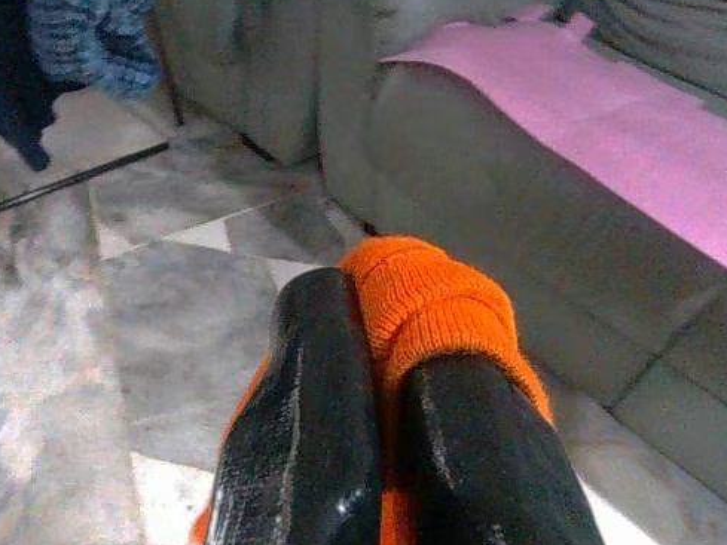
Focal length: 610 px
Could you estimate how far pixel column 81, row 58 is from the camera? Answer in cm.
About 64.3 centimeters
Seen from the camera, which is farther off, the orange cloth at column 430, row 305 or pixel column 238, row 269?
Pixel column 238, row 269
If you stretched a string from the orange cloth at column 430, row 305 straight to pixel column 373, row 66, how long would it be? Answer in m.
About 0.924 meters
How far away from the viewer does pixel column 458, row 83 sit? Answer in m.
About 0.841 meters
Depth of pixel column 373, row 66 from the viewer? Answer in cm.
About 93.8 centimeters
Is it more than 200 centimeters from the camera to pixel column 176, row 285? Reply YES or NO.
NO
